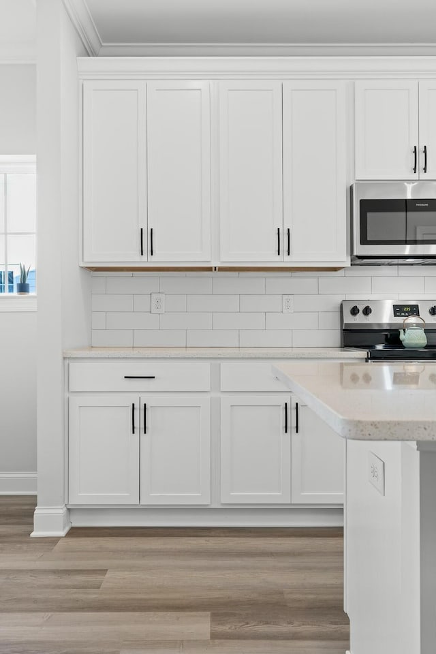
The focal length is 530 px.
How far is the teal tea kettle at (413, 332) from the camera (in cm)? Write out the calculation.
Edges: (413, 315), (413, 348)
Real size ≈ 19.3 cm
Size in the image = 348 - 315 = 33 px
Distance = focal length × real size / size in the image = 530 × 19.3 / 33 = 310.0 cm
